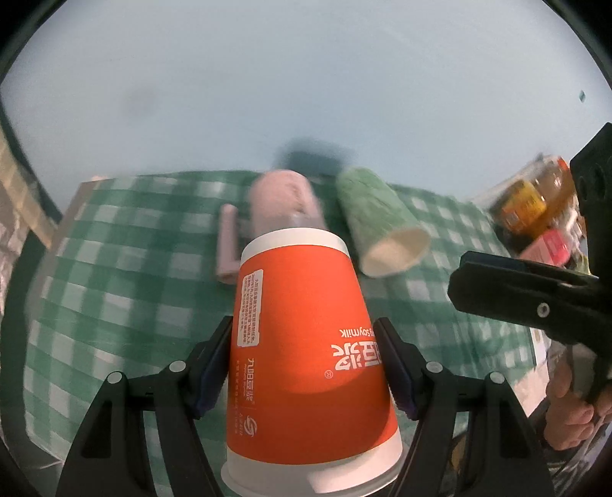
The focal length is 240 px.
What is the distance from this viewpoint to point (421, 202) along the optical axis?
0.383 meters

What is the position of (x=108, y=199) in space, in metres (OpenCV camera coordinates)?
(-0.271, -0.081, 0.234)

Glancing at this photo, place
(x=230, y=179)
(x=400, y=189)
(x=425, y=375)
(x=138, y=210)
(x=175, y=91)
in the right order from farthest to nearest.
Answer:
(x=400, y=189) > (x=230, y=179) > (x=138, y=210) > (x=175, y=91) > (x=425, y=375)

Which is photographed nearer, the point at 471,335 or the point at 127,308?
the point at 127,308

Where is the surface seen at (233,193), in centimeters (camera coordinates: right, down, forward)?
(-9.3, -8.4, 28.9)

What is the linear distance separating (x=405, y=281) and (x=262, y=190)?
20.2 cm

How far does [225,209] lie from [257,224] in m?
0.070

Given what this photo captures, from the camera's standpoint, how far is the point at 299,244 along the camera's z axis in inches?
3.95

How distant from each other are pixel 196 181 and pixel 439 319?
372mm

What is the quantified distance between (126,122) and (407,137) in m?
0.400

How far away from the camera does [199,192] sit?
0.277 meters

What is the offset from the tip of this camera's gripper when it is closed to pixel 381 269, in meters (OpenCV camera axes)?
(0.092, -0.021, 0.141)

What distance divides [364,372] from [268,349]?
0.115ft

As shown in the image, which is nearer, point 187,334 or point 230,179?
point 187,334

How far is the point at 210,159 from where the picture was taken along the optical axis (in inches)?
11.44

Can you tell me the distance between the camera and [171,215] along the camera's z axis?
0.248 meters

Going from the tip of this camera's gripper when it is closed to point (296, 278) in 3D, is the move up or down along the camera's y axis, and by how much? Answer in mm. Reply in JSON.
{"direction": "up", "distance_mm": 27}

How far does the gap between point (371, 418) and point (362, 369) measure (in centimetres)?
1.9

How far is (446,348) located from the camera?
0.241m

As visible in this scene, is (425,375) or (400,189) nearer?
(425,375)

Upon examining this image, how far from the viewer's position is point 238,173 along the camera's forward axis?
311 mm

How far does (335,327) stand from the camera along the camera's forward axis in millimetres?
81

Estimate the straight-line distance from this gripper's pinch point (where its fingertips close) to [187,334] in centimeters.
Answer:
12.6

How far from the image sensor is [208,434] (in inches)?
5.73

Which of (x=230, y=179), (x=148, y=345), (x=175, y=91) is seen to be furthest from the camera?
(x=230, y=179)

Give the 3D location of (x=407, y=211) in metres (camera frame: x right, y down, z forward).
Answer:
(0.110, -0.049, 0.230)

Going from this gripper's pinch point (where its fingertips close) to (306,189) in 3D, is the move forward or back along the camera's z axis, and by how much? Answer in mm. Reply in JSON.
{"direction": "forward", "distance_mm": 97}
